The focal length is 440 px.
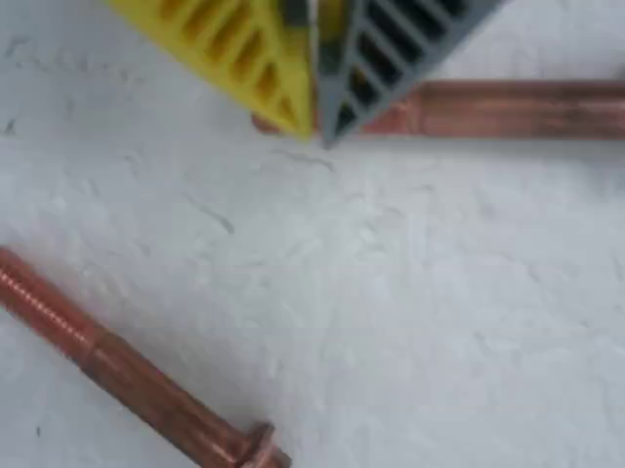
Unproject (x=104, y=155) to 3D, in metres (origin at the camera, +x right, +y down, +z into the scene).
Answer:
(-0.068, -0.025, 0.154)

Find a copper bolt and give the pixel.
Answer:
(508, 108)

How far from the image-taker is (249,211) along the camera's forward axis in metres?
0.15

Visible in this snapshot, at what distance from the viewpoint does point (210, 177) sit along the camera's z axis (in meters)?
0.15

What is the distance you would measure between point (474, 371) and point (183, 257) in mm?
102

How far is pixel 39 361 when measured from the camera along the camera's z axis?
5.92 inches

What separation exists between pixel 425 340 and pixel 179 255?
8.6cm

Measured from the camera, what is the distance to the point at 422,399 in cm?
14.2

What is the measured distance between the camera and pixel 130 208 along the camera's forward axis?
0.15 meters

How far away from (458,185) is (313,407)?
0.09m

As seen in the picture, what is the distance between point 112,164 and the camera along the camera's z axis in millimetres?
153

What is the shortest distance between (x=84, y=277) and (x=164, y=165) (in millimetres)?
48

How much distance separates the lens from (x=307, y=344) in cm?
14.6

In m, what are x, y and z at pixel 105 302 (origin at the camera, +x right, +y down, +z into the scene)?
(-0.067, 0.025, 0.152)

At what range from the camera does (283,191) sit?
148 mm
